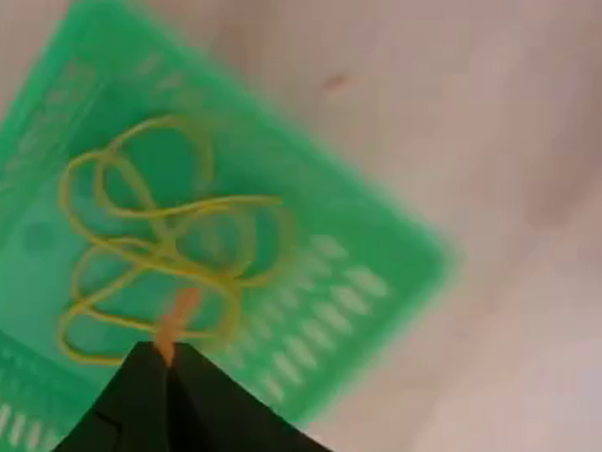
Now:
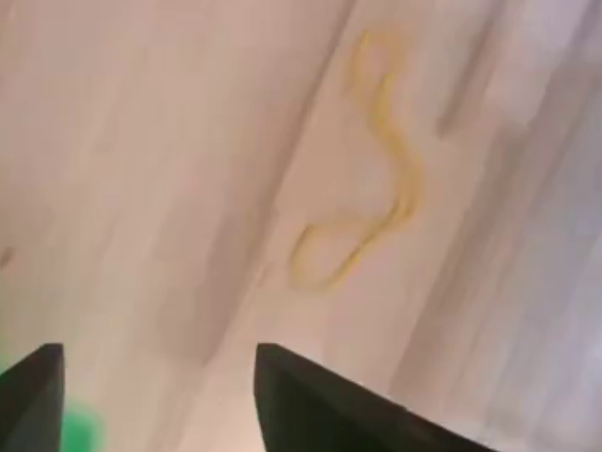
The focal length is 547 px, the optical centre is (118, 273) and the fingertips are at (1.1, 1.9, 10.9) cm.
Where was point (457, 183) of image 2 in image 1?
out of view
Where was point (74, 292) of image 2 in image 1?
[395, 127]
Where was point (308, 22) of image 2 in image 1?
out of view
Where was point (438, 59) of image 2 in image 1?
out of view
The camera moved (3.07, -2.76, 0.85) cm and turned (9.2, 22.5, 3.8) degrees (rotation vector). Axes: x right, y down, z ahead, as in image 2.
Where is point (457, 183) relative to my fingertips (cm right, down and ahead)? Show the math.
Match in image 1: out of view, so can't triangulate
Depth: about 26.4 cm
Right of the camera: about 16.6 cm
Down from the camera: about -4.4 cm
Offset = (right, down, depth) - fingertips = (16.6, -4.4, 26.4) - (1.1, 1.9, 10.9) = (15.5, -6.3, 15.5) cm
Would closing now pinch that exact spot? no
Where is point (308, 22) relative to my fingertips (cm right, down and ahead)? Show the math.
Match in image 1: out of view, so can't triangulate
Depth: about 21.4 cm
Right of the camera = (x - centre x) * depth / focal length = (308 - 118) * 21.4 / 547 = 7.4 cm
Down from the camera = (y - centre y) * depth / focal length = (22 - 273) * 21.4 / 547 = -9.8 cm
Offset = (right, down, depth) - fingertips = (7.4, -9.8, 21.4) - (1.1, 1.9, 10.9) = (6.3, -11.7, 10.5) cm
Would closing now pinch that exact spot? no
